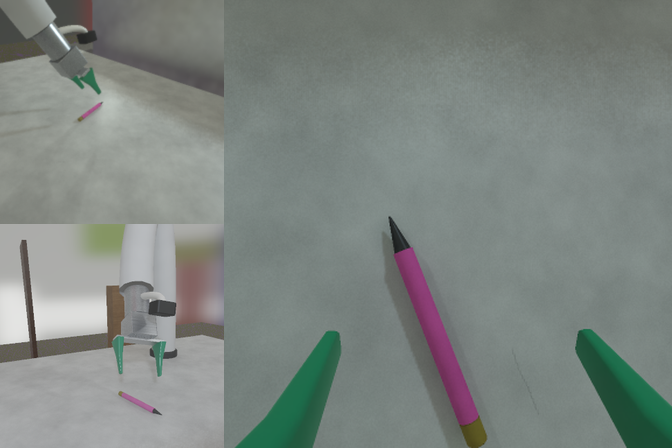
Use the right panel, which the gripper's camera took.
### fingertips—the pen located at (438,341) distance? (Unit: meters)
0.05 meters

